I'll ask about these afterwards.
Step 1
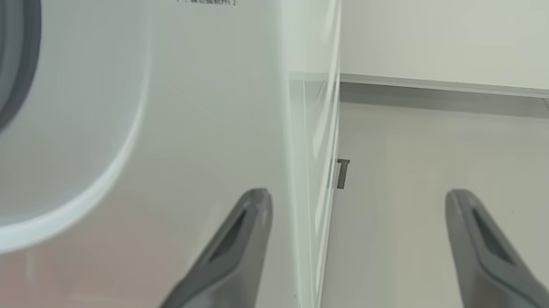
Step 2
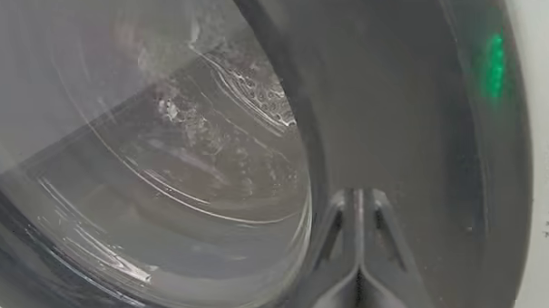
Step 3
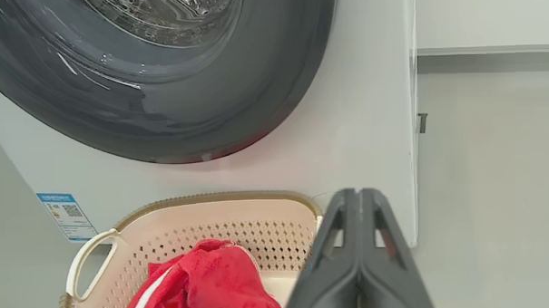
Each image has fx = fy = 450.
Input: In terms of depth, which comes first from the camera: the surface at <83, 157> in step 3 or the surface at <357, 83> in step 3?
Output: The surface at <357, 83> in step 3
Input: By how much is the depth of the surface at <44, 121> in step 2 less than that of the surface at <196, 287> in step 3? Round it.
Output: 4 inches
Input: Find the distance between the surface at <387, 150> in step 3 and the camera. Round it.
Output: 20 inches
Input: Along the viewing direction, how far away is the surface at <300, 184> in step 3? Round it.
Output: 23 inches
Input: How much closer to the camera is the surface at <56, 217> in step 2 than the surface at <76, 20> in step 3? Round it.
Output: 7 inches
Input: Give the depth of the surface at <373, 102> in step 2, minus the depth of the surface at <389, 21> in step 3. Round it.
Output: -11 inches
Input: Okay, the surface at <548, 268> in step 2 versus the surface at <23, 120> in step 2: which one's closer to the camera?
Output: The surface at <548, 268> in step 2
